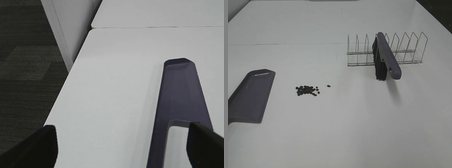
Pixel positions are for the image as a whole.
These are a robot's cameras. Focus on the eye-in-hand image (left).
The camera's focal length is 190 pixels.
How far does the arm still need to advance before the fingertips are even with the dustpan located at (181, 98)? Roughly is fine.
Around 32 centimetres.
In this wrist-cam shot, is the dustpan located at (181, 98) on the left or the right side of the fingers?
Right.
